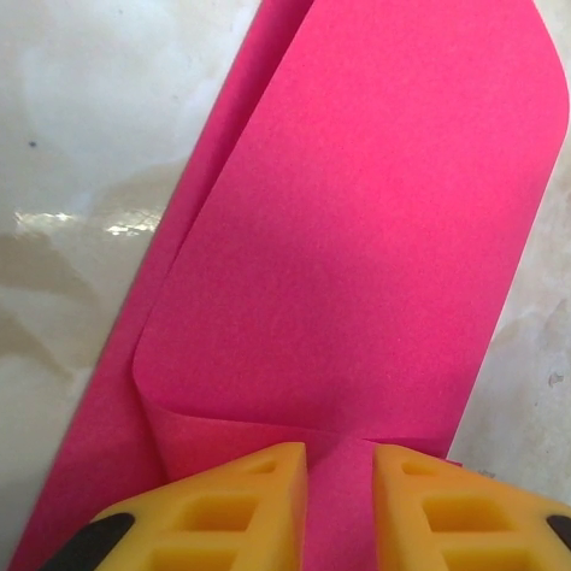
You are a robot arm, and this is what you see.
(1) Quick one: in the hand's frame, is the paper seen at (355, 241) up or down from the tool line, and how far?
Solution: up by 3.8 centimeters
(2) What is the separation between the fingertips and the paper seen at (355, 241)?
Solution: about 4.5 centimeters
